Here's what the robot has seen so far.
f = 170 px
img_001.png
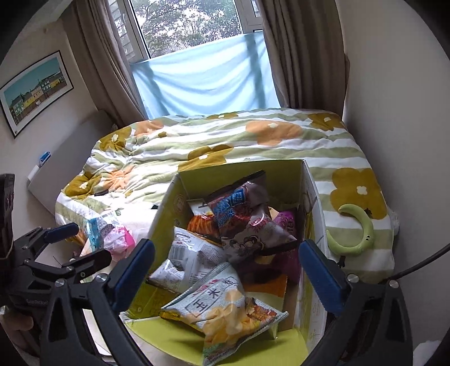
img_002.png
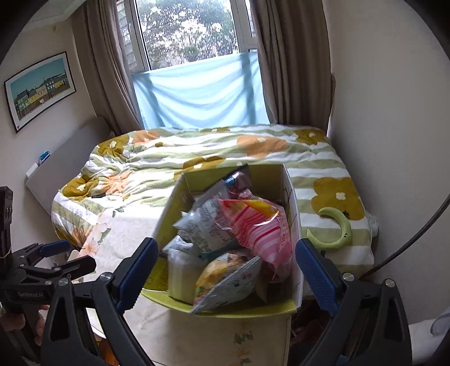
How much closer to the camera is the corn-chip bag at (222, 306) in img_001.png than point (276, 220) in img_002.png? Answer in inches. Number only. 1.7
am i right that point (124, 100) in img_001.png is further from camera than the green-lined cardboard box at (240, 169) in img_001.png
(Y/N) Y
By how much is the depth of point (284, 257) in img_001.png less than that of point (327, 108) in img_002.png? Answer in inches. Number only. 33.0
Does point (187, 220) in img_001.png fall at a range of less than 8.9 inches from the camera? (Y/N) N
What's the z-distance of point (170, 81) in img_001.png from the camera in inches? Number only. 49.3
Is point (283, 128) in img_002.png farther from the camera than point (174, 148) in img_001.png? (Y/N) Y
